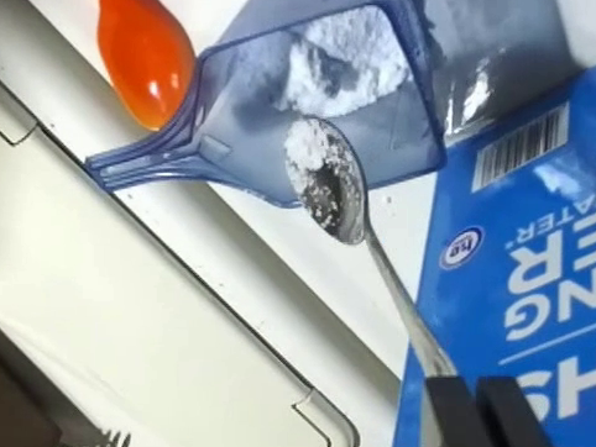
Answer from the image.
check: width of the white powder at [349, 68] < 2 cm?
no

